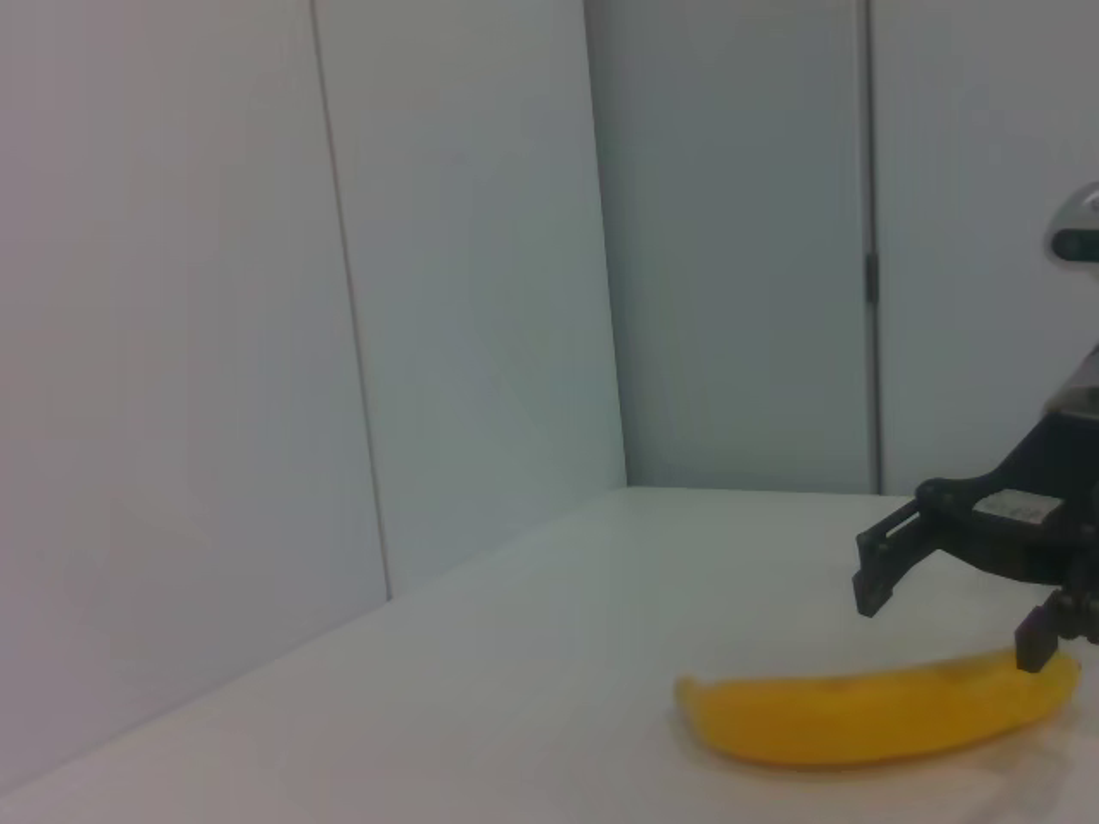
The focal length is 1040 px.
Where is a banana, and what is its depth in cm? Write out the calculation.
Location: (859, 718)
Edge pixels: (693, 728), (1070, 697)
Apparent size = sqrt((1070 - 693)^2 + (728 - 697)^2) = 378 px
Physical size: about 17.9 cm
Depth = focal length * physical size / apparent size = 1040 * 17.9 / 378 = 49.2 cm
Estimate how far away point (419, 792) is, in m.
0.500
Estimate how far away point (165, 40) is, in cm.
58.9
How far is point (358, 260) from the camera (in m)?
0.718
